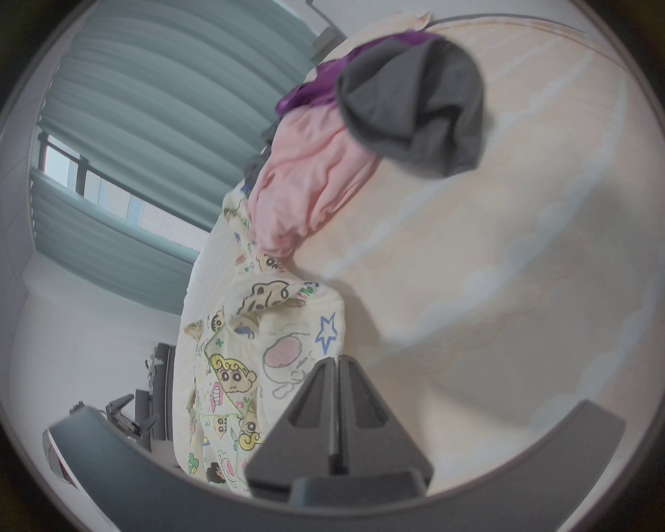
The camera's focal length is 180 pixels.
- closer to camera (the spot at pixel <324, 220> vs the spot at pixel <199, 262>): spot at pixel <324, 220>
- depth to the spot at pixel <450, 265> (inches): 4
- depth of the spot at pixel <199, 163> (inches): 41
- depth at the spot at pixel <341, 308> (inches): 5
